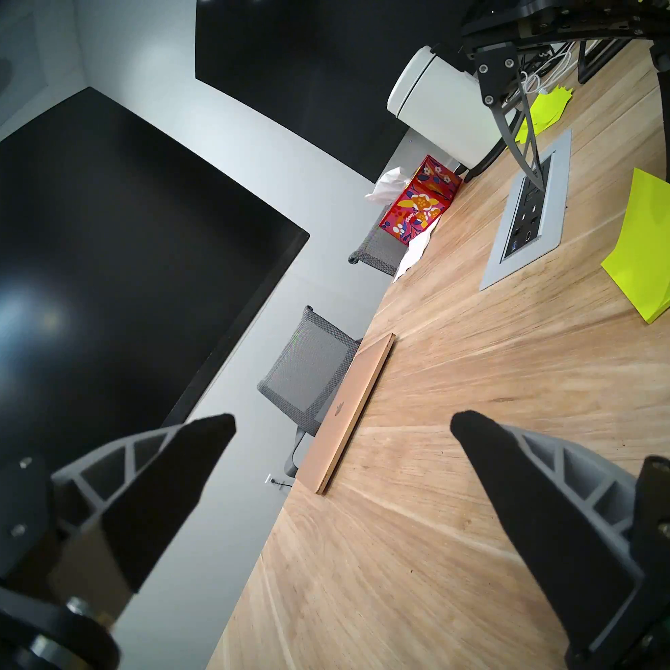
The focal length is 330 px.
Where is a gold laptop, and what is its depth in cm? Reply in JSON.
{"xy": [327, 457], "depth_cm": 52.8}
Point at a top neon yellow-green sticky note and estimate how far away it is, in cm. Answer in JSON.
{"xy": [645, 257], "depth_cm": 17.3}
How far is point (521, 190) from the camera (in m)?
0.45
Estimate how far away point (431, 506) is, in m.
0.26
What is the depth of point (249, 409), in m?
2.34
